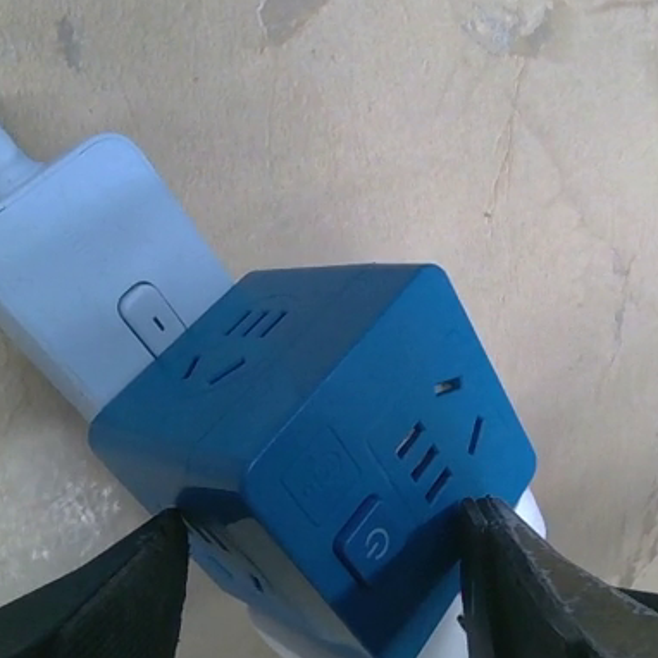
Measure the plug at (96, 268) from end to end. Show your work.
Actual span: about 4.3 cm
Edge pixels: (19, 184), (167, 345)
Apparent span = sqrt((167 - 19)^2 + (345 - 184)^2) = 219 px
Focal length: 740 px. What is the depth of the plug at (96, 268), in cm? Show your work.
Distance = focal length * actual span / apparent span = 740 * 4.3 / 219 = 14.5 cm
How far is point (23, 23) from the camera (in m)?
0.163
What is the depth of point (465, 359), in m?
0.148
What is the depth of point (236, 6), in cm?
19.2
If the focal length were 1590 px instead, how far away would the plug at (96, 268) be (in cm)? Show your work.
Distance = focal length * actual span / apparent span = 1590 * 4.3 / 219 = 31.2 cm
